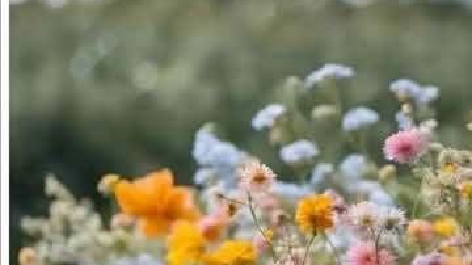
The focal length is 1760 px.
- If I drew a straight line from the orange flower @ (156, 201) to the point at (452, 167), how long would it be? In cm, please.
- 40.7 cm.
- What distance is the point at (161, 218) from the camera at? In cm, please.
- 150.7 cm.
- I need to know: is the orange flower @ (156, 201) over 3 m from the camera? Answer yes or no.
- No.
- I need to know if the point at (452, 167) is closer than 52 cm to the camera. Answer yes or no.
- No.
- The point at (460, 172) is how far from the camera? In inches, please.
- 45.0 in.
